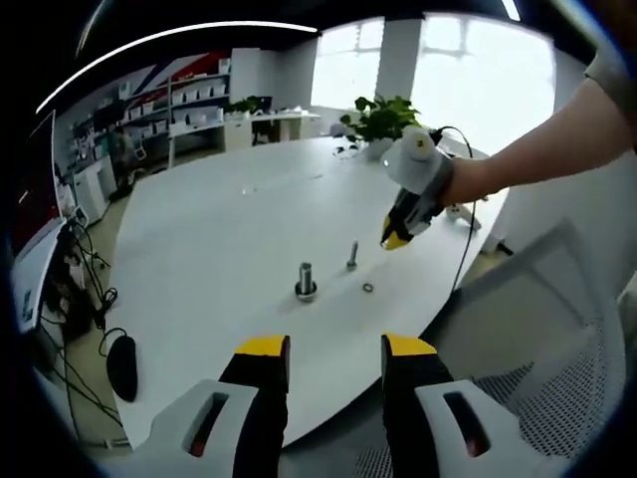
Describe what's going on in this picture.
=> In a bright office, a person's arm holds a yellow-tipped gripper over a white table with bolts and a small ring on it, while another gripper's jaws show in the foreground.
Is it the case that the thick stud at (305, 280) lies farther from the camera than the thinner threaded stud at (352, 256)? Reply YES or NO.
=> NO.
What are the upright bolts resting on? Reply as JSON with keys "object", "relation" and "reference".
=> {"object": "upright bolts", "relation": "on", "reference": "white table"}
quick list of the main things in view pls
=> White table, bolts, small ring, grippers, arm, plant, shelves, windows, mesh chair
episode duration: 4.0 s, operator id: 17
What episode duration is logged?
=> The logged episode duration is 4.0 s.
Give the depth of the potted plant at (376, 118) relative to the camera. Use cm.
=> ~86.9 centimeters.
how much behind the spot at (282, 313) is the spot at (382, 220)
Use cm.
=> ~23.7 centimeters.
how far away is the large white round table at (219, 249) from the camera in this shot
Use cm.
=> ~39.7 centimeters.
